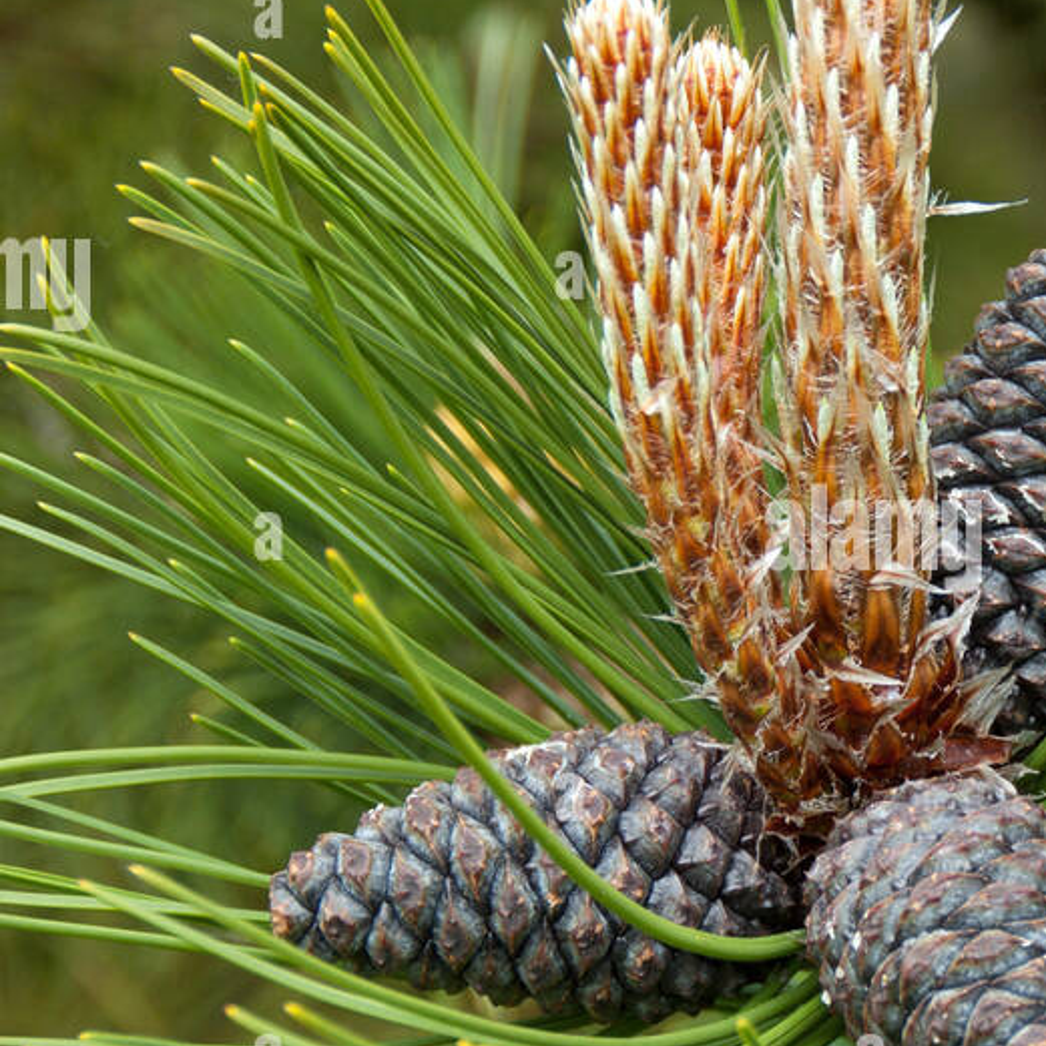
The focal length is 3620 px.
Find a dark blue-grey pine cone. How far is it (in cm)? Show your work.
Pixel: (537, 916)
Edge pixels: (274, 910), (759, 854)
Span in the image = √((759 − 274)² + (910 − 854)²) = 488 px
True span ≈ 6.4 cm
Distance from the camera = focal length × true span ÷ span in the image = 3620 × 6.4 ÷ 488 = 47.5 cm
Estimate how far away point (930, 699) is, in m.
0.492
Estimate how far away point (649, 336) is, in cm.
46.5
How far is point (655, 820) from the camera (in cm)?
47.7
